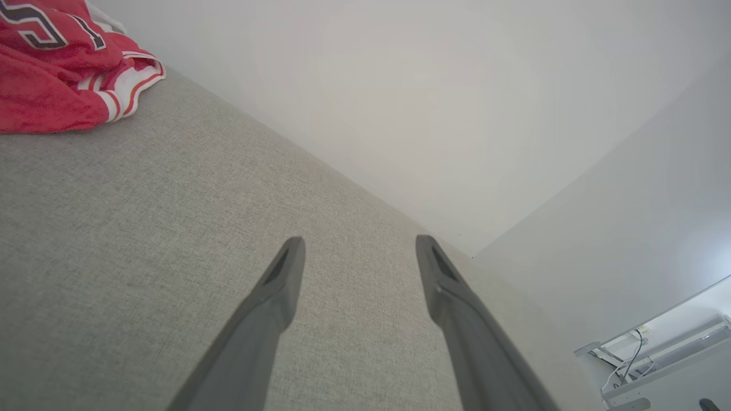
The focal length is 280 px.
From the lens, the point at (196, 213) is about 216 millimeters away.
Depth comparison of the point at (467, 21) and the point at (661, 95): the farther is the point at (661, 95).
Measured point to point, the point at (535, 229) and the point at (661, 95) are 424 millimeters apart.
